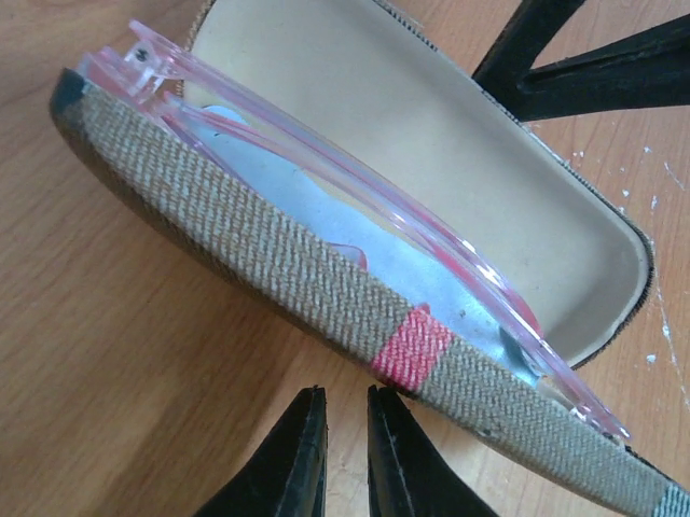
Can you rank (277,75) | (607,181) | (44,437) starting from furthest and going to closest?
(607,181) > (277,75) > (44,437)

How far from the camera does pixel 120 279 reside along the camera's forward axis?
0.352 ft

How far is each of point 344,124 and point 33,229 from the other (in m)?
0.084

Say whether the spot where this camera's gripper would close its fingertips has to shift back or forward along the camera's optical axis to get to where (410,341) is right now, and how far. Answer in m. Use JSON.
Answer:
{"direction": "back", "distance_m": 0.031}

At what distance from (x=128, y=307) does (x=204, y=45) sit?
0.071 metres

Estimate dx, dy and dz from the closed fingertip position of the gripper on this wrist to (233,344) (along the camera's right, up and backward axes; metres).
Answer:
(-0.031, 0.012, -0.020)

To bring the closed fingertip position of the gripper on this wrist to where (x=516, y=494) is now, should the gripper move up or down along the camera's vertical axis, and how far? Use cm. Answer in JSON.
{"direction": "down", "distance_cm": 4.4}

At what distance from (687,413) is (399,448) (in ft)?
0.650

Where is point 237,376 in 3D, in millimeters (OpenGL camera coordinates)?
(-28, -31, -113)

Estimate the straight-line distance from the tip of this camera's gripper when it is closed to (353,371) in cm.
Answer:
3.3

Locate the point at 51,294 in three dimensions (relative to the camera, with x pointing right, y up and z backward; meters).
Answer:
(-0.070, -0.008, -0.100)

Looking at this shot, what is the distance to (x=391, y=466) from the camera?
0.207 ft

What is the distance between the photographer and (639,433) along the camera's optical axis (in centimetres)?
17.4

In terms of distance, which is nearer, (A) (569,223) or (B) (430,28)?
(A) (569,223)

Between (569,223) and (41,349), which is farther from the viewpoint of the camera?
(569,223)

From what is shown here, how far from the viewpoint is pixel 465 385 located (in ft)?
0.219

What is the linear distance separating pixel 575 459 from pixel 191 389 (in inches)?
3.42

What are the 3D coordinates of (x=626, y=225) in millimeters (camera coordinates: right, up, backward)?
(83, 10, -122)

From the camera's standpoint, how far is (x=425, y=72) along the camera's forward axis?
11.6 cm

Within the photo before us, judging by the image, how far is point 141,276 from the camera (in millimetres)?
110

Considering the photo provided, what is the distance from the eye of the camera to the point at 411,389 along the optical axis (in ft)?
0.213

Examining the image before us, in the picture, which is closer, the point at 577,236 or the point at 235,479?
the point at 235,479

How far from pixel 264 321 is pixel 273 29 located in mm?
79

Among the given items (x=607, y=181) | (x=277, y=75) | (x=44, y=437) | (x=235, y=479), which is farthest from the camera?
(x=607, y=181)

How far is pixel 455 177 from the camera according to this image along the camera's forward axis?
0.128 m

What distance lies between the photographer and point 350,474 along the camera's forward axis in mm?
119
